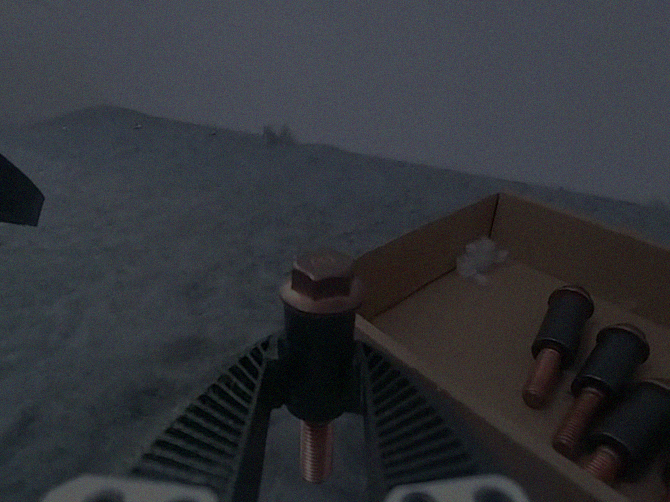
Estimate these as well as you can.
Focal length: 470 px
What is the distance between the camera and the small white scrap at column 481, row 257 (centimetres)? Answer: About 27.0 cm.
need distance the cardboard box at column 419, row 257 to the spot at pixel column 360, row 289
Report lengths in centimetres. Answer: About 14.5 cm.
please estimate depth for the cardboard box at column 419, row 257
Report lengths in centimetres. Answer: About 25.0 cm.
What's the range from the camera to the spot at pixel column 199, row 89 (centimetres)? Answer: About 56.8 cm.
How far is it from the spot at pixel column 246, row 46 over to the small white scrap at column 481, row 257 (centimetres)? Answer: About 37.5 cm.
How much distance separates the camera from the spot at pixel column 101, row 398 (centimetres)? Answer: About 19.1 cm.
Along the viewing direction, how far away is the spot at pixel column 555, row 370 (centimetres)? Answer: About 19.6 cm.
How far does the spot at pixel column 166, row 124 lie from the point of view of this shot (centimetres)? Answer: About 57.5 cm.
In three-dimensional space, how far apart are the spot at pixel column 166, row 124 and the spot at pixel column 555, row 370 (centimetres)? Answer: About 52.7 cm.
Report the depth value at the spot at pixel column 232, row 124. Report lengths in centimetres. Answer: About 56.7 cm.
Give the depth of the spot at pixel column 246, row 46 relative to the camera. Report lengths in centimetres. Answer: About 50.8 cm.
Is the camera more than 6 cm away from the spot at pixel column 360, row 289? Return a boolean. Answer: True
